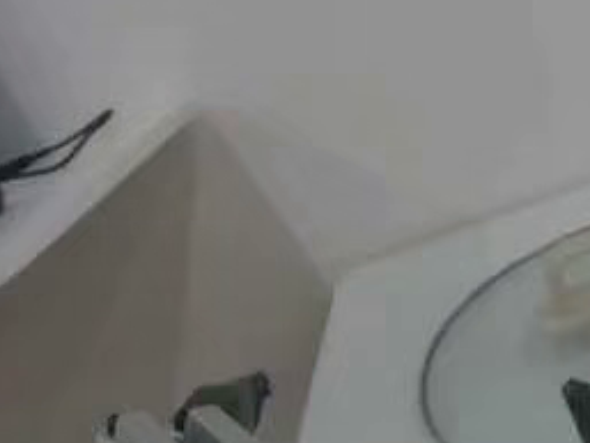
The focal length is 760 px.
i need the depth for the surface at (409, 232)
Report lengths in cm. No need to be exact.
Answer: 70 cm or so.
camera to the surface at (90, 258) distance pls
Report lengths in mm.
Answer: Estimated at 764 mm.
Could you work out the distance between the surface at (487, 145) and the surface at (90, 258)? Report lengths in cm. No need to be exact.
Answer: About 40 cm apart.
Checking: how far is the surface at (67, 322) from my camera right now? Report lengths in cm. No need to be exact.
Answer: Estimated at 80 cm.
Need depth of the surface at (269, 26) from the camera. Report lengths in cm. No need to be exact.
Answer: Around 64 cm.
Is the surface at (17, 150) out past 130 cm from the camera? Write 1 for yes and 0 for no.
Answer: 0
